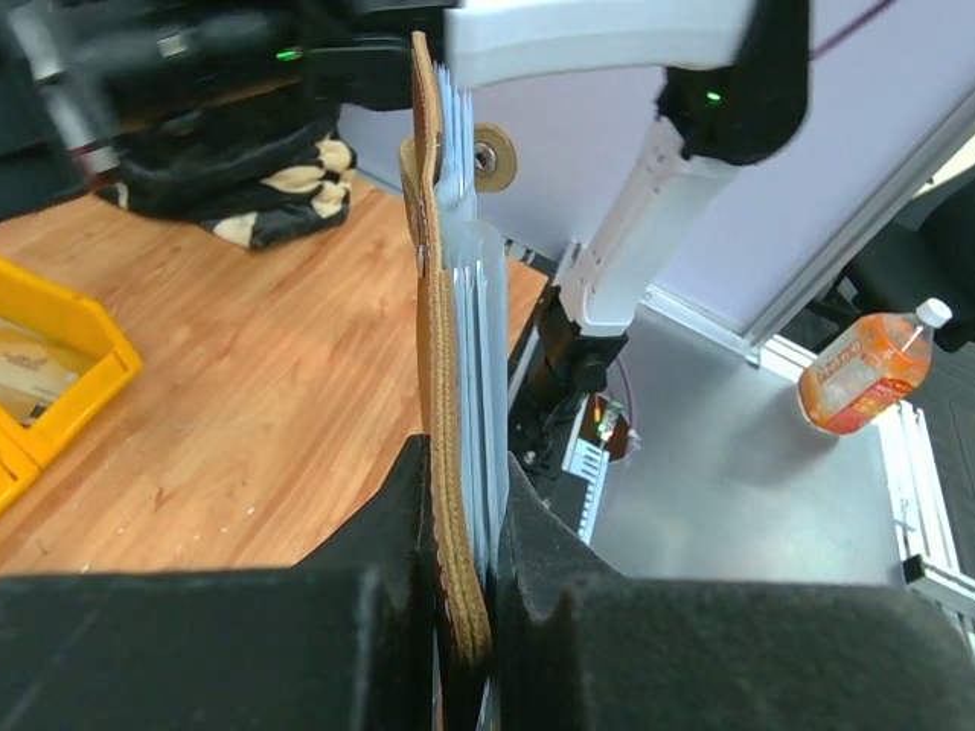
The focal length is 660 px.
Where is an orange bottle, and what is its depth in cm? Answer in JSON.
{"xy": [863, 373], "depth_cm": 79.2}
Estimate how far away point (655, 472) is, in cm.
72.3
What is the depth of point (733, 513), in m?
0.725
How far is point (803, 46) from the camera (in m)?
0.383
